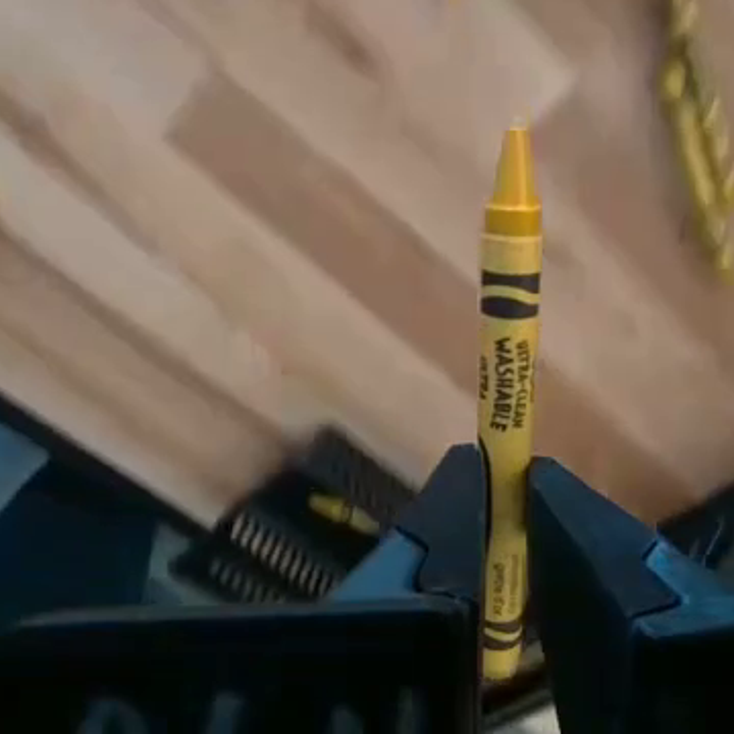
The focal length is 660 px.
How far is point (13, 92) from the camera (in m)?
0.26
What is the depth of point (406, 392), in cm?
32.9
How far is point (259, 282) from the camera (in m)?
0.30
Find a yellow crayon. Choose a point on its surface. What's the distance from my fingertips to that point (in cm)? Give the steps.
Where the fingertips would meet: pixel (520, 481), depth ~ 10.9 cm
Yellow crayon: pixel (514, 235), depth ~ 9.1 cm
Forward = object depth - fingertip depth = 9.1 - 10.9 = -1.8 cm
Right of the fingertips ~ -0.3 cm
Down from the fingertips ~ -3.7 cm
Distance = sqrt(forward**2 + right**2 + down**2) = sqrt((-1.8)**2 + (-0.3)**2 + (-3.7)**2) = 4.1 cm
